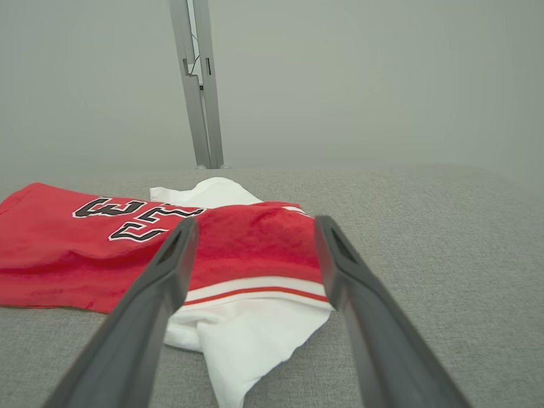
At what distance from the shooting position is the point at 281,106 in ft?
2.273

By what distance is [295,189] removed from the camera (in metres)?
0.399

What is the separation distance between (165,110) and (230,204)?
1.525 feet

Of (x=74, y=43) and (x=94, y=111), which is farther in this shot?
(x=94, y=111)

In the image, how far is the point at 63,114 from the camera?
0.693 metres

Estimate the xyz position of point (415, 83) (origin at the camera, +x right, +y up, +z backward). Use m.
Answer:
(0.317, 0.268, -0.669)

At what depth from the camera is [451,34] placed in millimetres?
618

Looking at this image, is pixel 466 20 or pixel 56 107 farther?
pixel 56 107

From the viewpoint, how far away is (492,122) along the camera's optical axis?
0.717 meters

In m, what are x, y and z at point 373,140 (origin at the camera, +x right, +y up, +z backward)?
(0.248, 0.155, -0.740)

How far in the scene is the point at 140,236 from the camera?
0.823 feet

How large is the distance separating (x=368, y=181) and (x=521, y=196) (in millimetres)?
198

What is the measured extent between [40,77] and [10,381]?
738 mm

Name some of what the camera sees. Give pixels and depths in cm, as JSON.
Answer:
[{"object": "jersey", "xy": [63, 256], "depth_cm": 24.5}]

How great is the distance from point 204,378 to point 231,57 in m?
0.627

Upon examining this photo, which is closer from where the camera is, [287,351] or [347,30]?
[287,351]

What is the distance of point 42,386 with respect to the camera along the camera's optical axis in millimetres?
182

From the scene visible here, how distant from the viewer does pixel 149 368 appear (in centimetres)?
6.4
